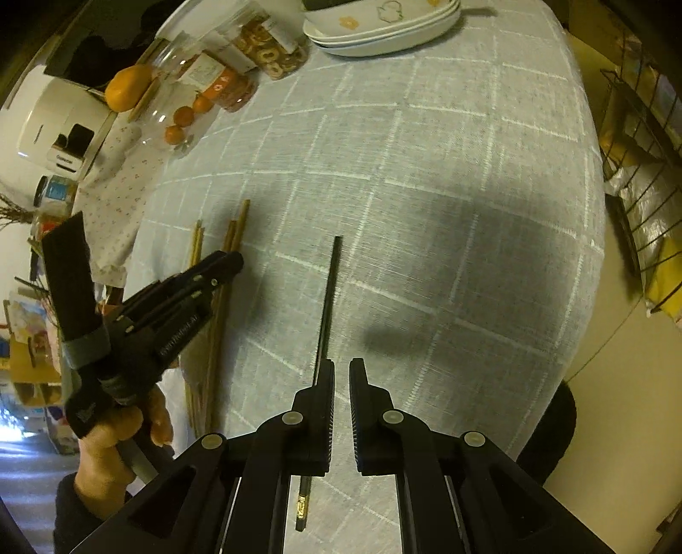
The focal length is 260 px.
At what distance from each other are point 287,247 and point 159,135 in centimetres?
33.9

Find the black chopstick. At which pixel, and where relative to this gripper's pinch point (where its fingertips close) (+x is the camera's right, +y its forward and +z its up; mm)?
(328, 307), offset (-10, 46, 31)

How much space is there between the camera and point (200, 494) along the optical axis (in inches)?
1.77

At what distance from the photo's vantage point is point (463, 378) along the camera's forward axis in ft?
0.432

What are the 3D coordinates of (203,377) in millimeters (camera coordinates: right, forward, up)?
(-139, 228, -78)

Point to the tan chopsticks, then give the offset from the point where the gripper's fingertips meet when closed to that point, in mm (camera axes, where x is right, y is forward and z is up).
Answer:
(237, 230), offset (-98, 93, 100)

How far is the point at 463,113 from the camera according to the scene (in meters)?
0.138

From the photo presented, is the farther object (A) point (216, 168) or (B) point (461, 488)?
(A) point (216, 168)

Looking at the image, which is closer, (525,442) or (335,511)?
(525,442)

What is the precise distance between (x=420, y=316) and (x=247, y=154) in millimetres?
239

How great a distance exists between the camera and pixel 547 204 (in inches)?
4.45

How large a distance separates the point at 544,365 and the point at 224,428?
0.877 ft

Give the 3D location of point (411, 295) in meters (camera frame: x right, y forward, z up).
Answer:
(0.041, 0.151, 0.003)

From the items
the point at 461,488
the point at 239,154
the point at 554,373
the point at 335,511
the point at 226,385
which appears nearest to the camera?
the point at 461,488

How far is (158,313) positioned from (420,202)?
0.175 m

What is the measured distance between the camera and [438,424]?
0.134 meters

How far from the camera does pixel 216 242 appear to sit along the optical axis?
0.241 m

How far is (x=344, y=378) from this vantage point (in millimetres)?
166

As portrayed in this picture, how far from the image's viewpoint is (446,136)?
0.144m
